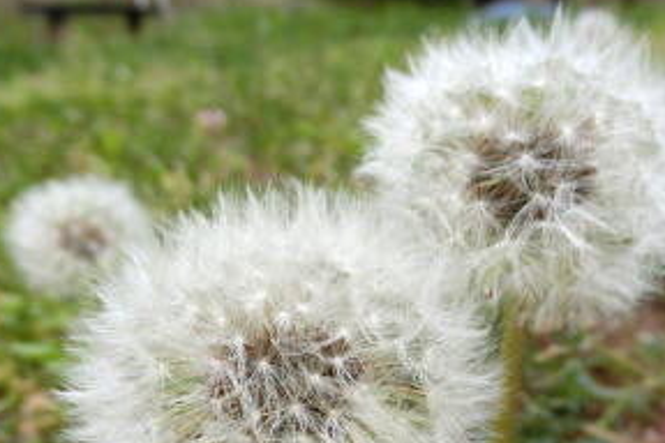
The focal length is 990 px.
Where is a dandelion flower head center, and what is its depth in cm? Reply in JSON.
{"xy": [285, 379], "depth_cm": 11.6}
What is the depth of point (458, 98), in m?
0.133
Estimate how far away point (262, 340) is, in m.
0.118
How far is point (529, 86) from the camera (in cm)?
13.0
